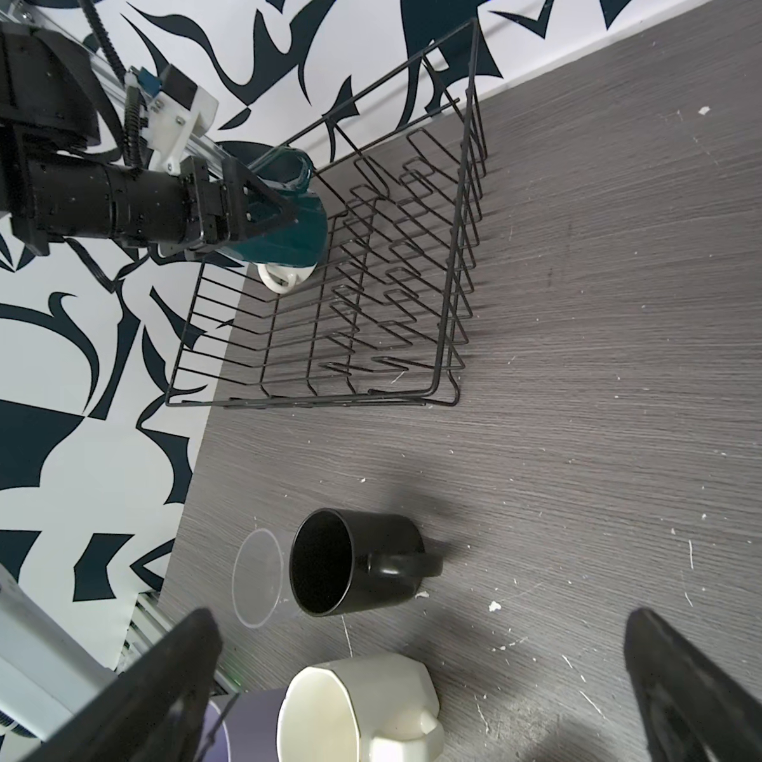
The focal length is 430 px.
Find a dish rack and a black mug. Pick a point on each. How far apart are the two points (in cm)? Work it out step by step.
Dish rack: pixel (359, 340), depth ≈ 52.9 cm
Black mug: pixel (359, 559), depth ≈ 33.8 cm
Offset across the image ≈ 18.3 cm
Depth offset = 52.9 - 33.8 = 19.1 cm
Distance = √(offset across the image² + depth offset²) = √(18.3² + 19.1²) = 26.5 cm
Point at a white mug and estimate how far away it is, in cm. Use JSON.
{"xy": [359, 710], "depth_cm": 28.7}
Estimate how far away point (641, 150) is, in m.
0.382
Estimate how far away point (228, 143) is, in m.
0.737
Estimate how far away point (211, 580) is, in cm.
61.3
